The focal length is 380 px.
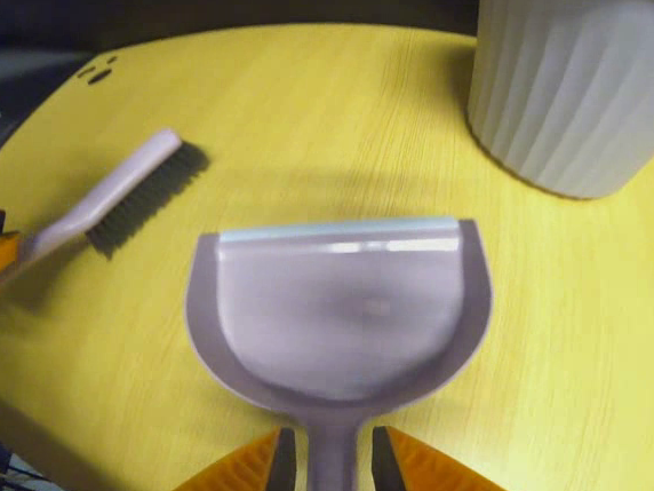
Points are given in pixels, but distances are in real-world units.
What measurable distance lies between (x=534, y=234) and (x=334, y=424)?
196 mm

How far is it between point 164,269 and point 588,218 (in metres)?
0.326

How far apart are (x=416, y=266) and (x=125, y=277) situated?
212 mm

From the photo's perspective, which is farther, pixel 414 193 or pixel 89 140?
pixel 89 140

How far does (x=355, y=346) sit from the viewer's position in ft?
0.639

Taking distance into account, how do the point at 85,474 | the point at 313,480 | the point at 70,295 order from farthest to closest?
the point at 70,295 > the point at 85,474 > the point at 313,480

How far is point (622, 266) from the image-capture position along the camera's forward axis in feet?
0.681

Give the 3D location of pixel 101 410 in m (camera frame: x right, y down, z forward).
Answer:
(-0.160, 0.126, 0.195)

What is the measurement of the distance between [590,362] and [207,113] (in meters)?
0.406

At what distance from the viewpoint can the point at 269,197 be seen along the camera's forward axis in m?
0.271

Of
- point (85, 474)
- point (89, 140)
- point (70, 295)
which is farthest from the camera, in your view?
point (89, 140)

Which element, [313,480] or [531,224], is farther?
[531,224]

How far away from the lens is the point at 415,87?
32.5 cm

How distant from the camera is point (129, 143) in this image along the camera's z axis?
0.337 m

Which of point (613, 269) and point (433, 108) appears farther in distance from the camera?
point (433, 108)

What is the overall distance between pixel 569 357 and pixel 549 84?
0.190 m

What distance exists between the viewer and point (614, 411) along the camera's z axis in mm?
157

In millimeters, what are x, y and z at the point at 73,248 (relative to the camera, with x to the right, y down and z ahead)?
(-227, -3, 272)

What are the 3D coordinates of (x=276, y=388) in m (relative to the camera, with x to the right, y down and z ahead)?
(-0.028, 0.088, 0.184)

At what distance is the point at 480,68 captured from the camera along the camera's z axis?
0.220 m

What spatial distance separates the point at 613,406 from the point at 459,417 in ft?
0.366

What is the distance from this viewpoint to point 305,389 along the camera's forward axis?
0.608 ft

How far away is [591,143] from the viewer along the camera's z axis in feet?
0.598
